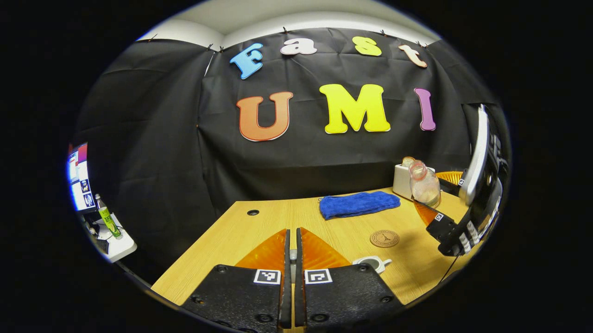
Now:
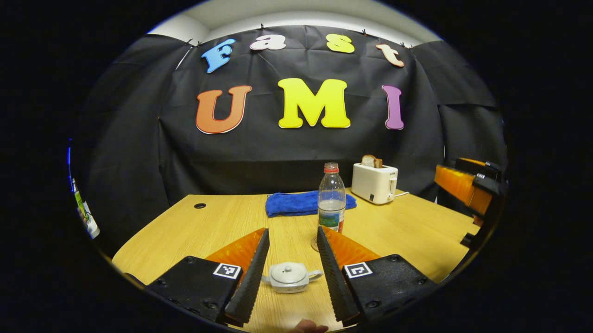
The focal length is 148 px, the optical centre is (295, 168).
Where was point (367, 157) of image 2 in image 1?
[407, 158]
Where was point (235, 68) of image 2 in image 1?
[270, 74]
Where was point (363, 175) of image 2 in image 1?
[403, 175]
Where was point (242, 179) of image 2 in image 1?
[292, 184]
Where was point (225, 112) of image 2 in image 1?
[270, 119]
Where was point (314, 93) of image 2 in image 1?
[355, 99]
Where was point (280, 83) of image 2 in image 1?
[321, 89]
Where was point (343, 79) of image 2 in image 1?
[379, 84]
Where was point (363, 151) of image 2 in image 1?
[403, 153]
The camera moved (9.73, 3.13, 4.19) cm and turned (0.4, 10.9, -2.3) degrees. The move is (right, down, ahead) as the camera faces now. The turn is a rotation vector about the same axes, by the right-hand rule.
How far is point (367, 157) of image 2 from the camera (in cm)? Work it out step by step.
Match in image 1: (407, 158)
Lens distortion: too large to triangulate
Estimated depth ≈ 58.4 cm
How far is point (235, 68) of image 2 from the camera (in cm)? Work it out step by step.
Match in image 1: (270, 74)
Lens distortion: too large to triangulate
Estimated depth ≈ 60.0 cm
